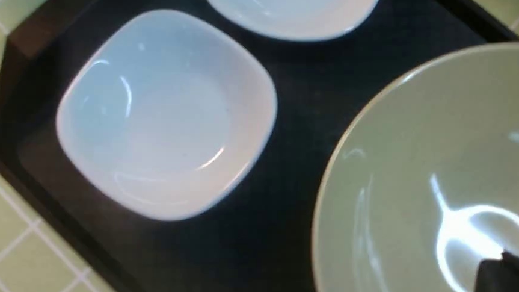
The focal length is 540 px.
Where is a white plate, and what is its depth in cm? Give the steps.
Location: (168, 110)
Endpoints: (108, 195), (227, 36)
Span in pixels = sqrt((227 - 108)**2 + (195 - 36)**2) = 199 px
True span ~ 12.7 cm
Distance = focal length * true span / span in pixels = 540 * 12.7 / 199 = 34.5 cm
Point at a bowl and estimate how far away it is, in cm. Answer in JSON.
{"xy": [515, 149], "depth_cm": 32.1}
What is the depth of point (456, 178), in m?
0.340
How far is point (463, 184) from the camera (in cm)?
34.1
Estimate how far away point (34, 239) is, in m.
0.365
